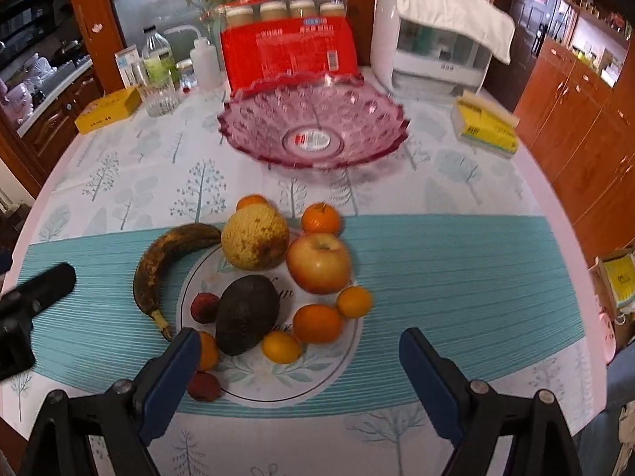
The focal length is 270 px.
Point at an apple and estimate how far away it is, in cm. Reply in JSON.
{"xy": [317, 259], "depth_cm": 24.6}
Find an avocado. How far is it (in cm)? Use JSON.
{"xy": [249, 306], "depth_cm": 23.4}
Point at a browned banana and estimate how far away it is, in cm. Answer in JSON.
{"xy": [185, 239], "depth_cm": 29.5}
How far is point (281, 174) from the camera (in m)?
0.372
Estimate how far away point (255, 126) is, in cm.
38.9
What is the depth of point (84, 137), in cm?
48.2
